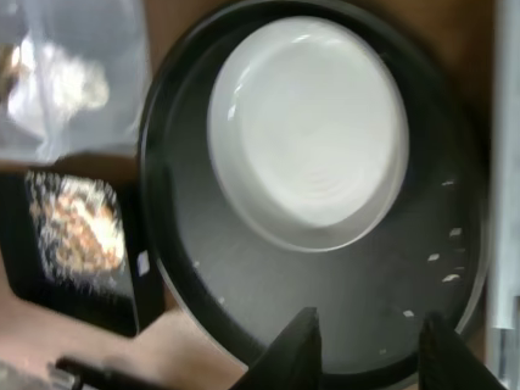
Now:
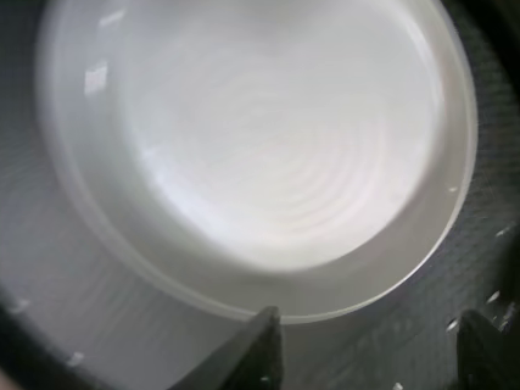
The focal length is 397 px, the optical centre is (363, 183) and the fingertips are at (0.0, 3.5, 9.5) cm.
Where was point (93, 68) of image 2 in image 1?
[230, 108]
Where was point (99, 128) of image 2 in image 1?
[232, 140]
